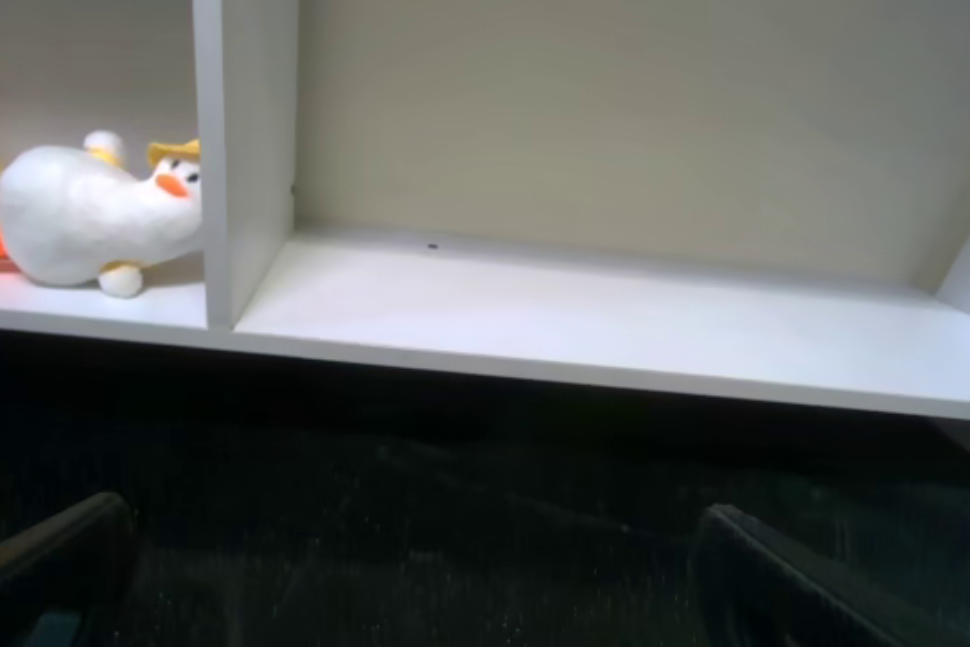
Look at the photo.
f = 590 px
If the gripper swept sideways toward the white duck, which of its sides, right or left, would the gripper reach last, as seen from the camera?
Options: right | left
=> left
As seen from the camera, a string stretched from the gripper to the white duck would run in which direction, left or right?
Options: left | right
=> left
